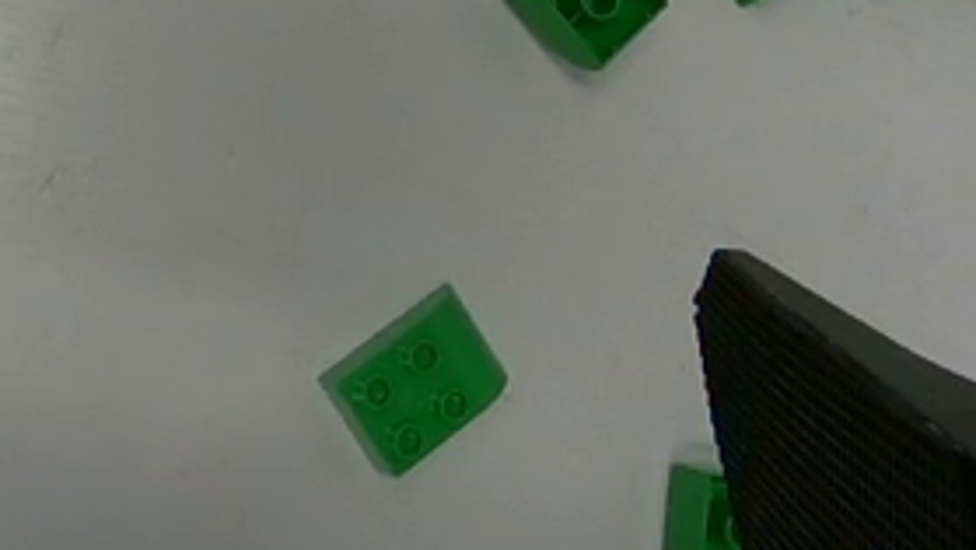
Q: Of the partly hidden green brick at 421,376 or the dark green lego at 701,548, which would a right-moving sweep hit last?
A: the dark green lego
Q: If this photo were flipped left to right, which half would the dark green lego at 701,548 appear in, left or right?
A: left
